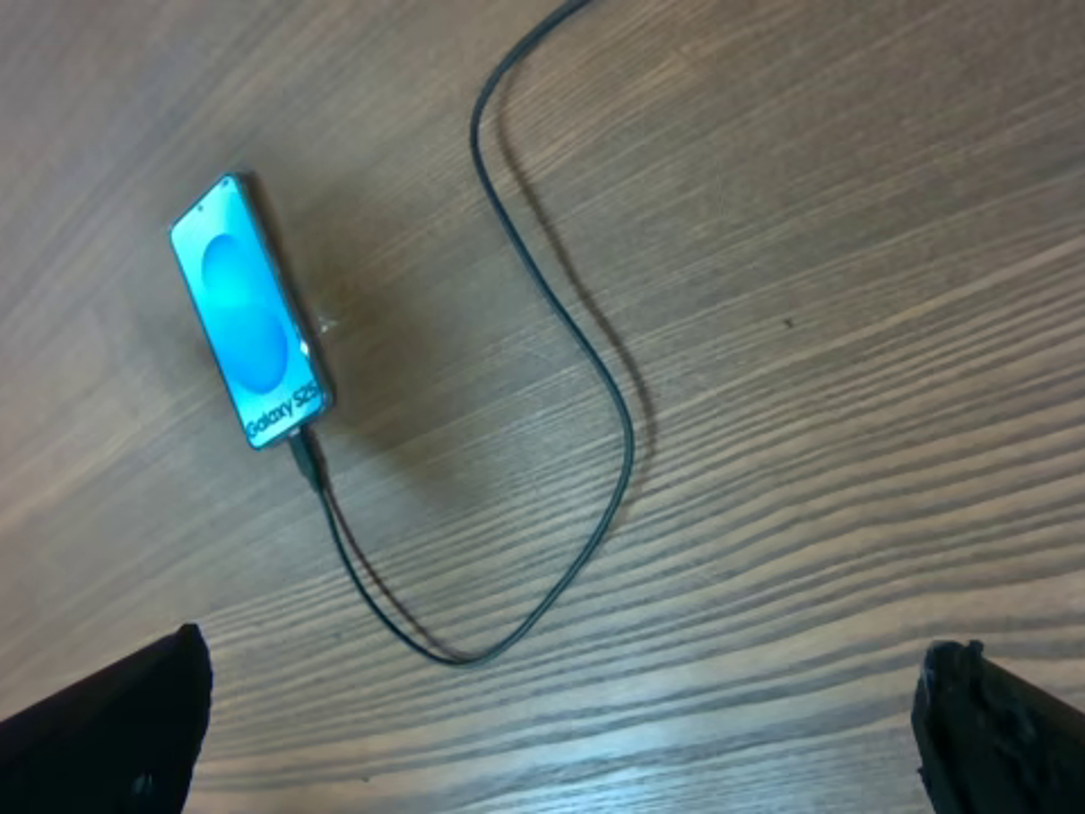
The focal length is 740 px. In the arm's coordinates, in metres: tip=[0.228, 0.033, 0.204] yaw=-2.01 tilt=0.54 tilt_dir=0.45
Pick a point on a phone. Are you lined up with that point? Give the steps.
Phone: at (272, 376)
Going straight down, the gripper lands at: (801, 446)
Gap right in the image ≈ -0.282 m
Gap up in the image ≈ 0.020 m
Image right, in the arm's axes = (cos(yaw), sin(yaw)) = (cos(-2.01), sin(-2.01)) = (-0.425, -0.905)
Image up, in the arm's axes = (-sin(yaw), cos(yaw)) = (0.905, -0.425)
Move = gap right * image right + gap up * image up = -0.282 * (-0.425, -0.905) + 0.020 * (0.905, -0.425) = (0.138, 0.247) m
Target = tip + move = (0.228, 0.033) + (0.138, 0.247) = (0.366, 0.280) m
Distance to move = sqrt(0.138^2 + 0.247^2) = 0.283 m
Lined up (within 0.02 m)? 0.283 >= 0.02, so no
